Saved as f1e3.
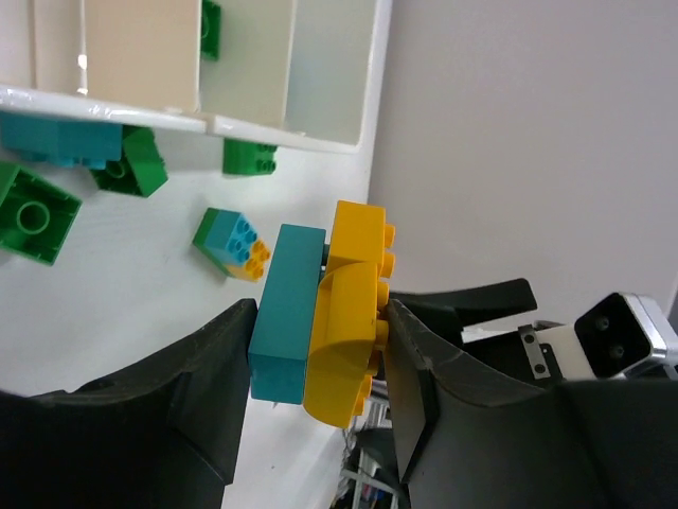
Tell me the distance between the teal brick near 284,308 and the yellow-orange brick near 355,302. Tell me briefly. 2.5 centimeters
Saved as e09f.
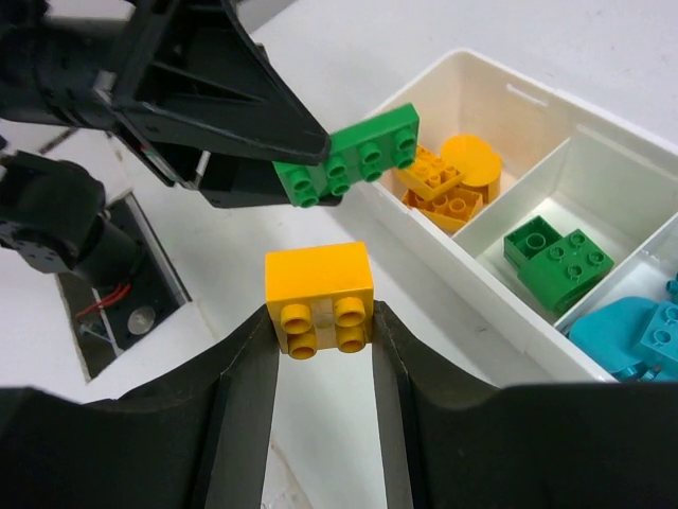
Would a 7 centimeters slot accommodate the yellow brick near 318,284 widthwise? yes
